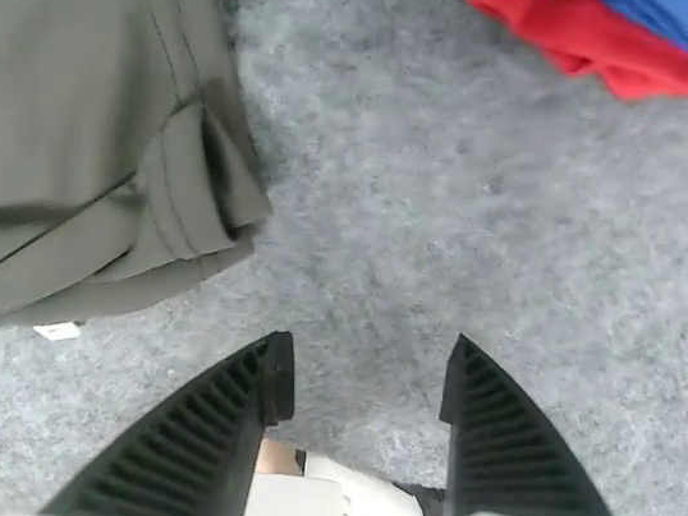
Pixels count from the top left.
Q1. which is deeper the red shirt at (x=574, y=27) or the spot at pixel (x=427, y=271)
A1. the spot at pixel (x=427, y=271)

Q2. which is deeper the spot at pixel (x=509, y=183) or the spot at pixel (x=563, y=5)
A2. the spot at pixel (x=509, y=183)

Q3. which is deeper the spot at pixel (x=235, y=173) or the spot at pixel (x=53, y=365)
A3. the spot at pixel (x=53, y=365)

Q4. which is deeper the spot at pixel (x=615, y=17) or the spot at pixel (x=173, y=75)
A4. the spot at pixel (x=173, y=75)

